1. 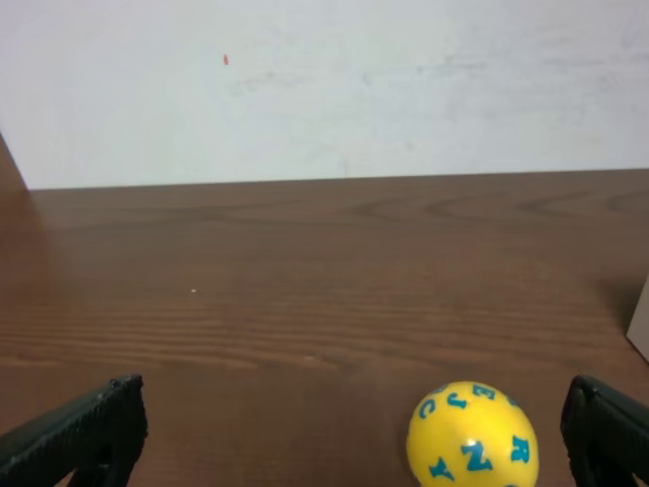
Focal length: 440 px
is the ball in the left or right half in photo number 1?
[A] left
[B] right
[B] right
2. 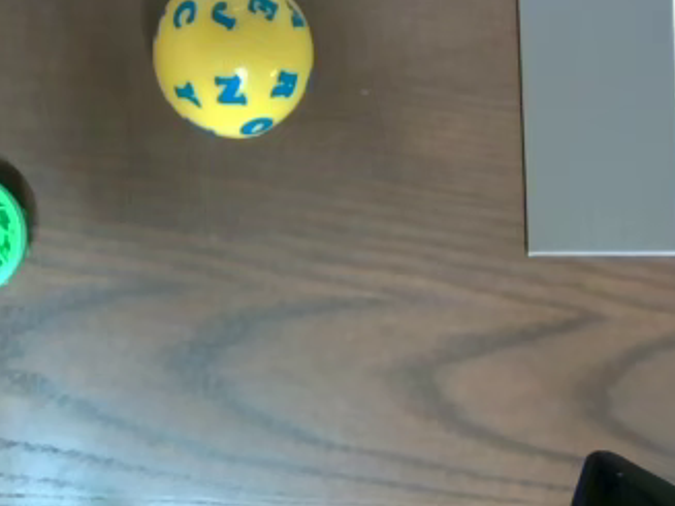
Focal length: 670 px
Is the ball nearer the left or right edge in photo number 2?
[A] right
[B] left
[B] left
